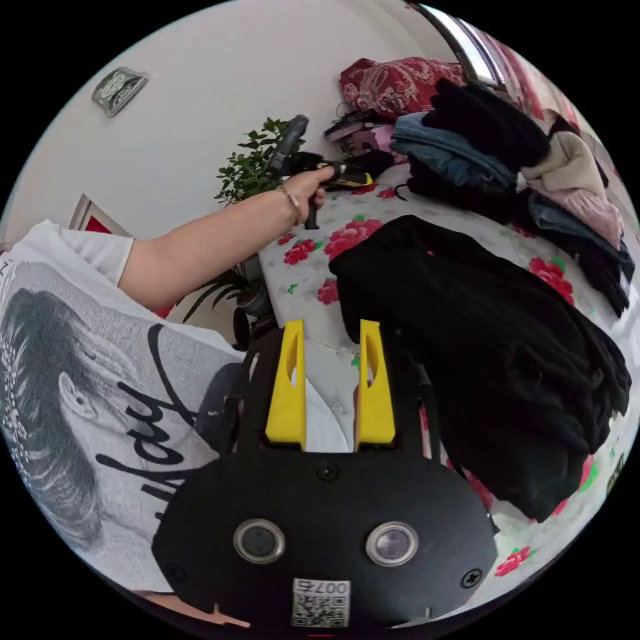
Query: What's the camera depth reading for point <263, 473>, in metres? Just the number.
Result: 0.043
Query: Please determine whether point <480, 247> is closer to the camera than point <255, 391>. Return a boolean.
Result: false
Query: I wonder if point <381, 469> is further away from the camera than point <466, 243>. Return a boolean.
Result: false
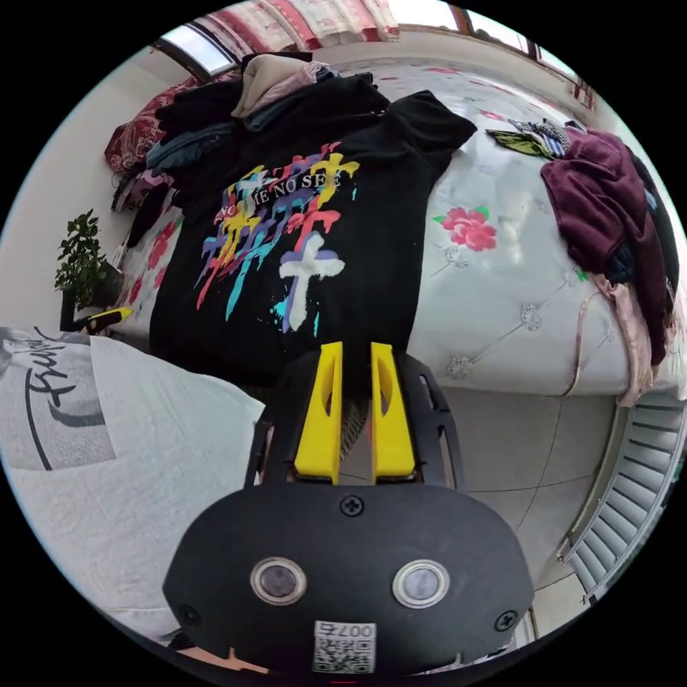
Query: What's the camera depth reading for point <504, 361>, in metres? Just the number.
Result: 0.312
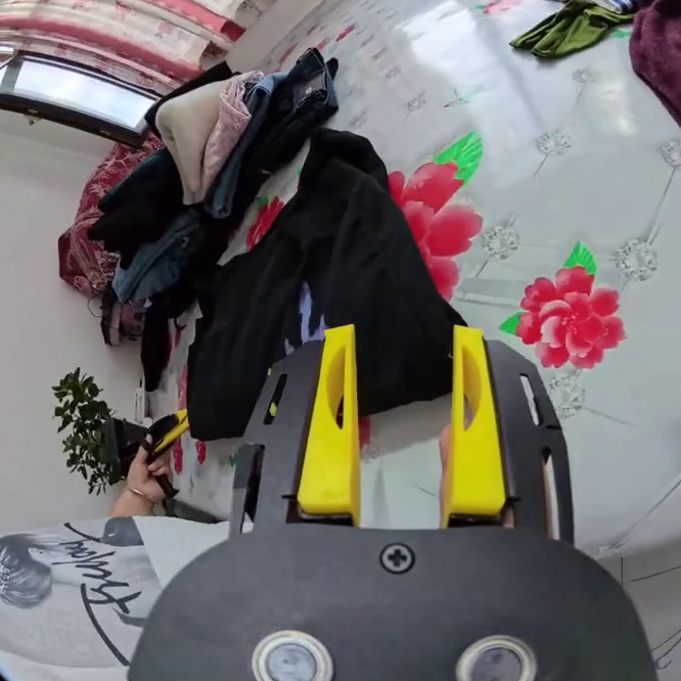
Query: What's the camera depth reading for point <421, 234>, in metres? Just the number.
Result: 0.319
